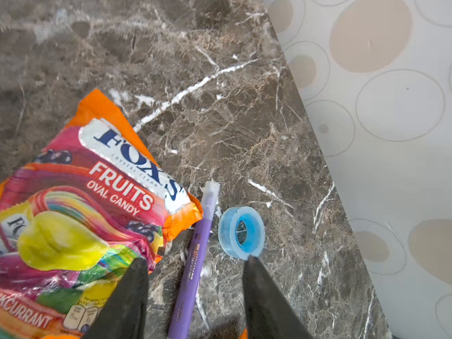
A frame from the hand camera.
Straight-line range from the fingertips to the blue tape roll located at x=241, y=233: 16 cm.
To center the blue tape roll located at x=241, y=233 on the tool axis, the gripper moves 5 cm right and 10 cm down.
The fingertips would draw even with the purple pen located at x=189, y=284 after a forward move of 6 cm.
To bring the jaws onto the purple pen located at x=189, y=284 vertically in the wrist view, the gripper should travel 11 cm down.
